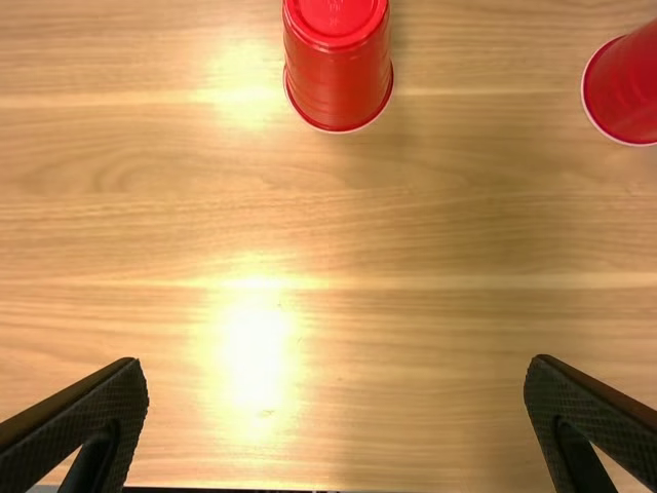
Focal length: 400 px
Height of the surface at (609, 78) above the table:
3 centimetres
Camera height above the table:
34 centimetres
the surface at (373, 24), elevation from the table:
11 centimetres
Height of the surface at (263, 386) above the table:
0 centimetres
